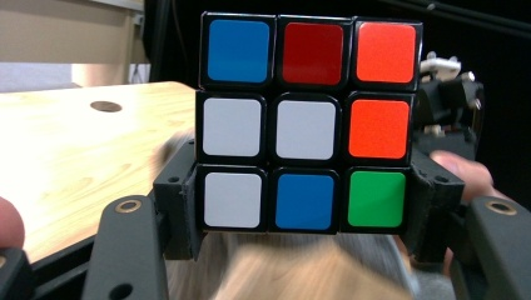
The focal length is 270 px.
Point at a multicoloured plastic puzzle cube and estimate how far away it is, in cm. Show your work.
Position in the image: (308, 78)
Edges: (304, 232), (310, 17)
Size in the image = sqrt((310 - 304)^2 + (232 - 17)^2) = 215 px
Physical size ≈ 6.2 cm
Depth = focal length * physical size / size in the image = 270 * 6.2 / 215 = 7.8 cm
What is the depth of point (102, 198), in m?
0.278
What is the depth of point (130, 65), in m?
1.769
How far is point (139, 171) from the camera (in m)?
0.332
